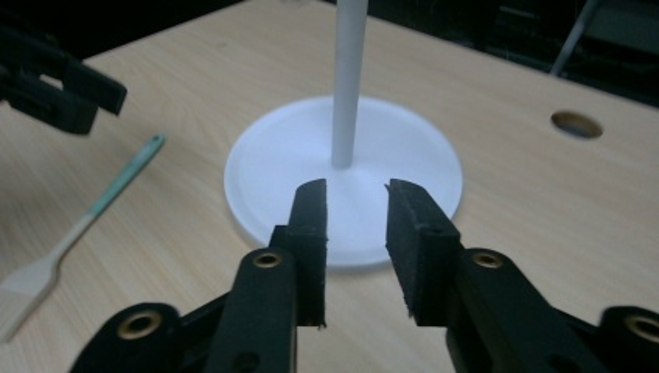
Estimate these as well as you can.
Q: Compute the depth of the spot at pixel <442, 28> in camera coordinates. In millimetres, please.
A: Roughly 1954 millimetres from the viewpoint.
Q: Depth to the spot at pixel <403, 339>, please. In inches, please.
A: Around 8 inches.
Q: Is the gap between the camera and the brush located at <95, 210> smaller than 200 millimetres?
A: No
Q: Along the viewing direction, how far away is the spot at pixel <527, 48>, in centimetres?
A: I'd estimate 178 centimetres.
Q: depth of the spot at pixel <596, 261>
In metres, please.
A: Roughly 0.25 metres from the viewpoint.
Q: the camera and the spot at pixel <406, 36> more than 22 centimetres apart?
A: Yes
